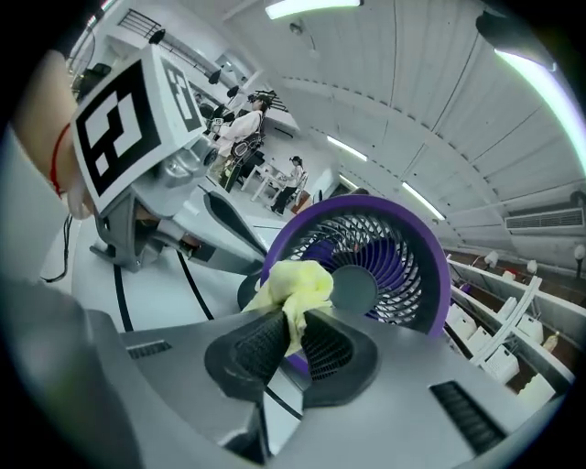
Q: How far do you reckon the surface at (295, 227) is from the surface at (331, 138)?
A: 3952 millimetres
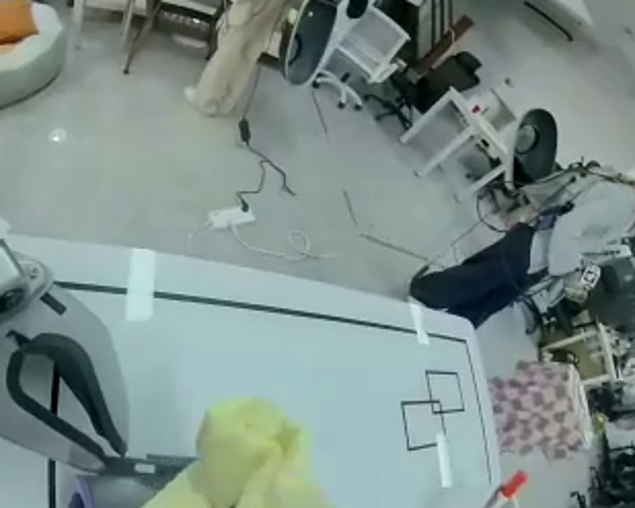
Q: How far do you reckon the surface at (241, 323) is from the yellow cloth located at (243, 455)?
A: 238 millimetres
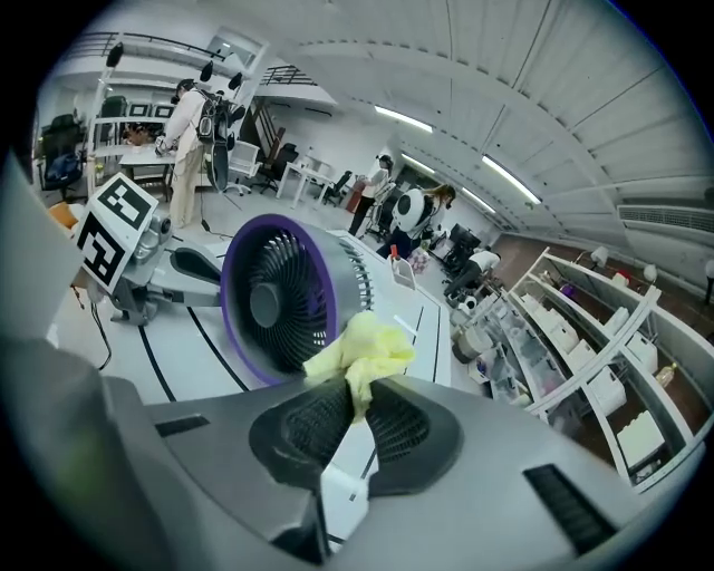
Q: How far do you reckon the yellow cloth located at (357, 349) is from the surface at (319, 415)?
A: 44 millimetres
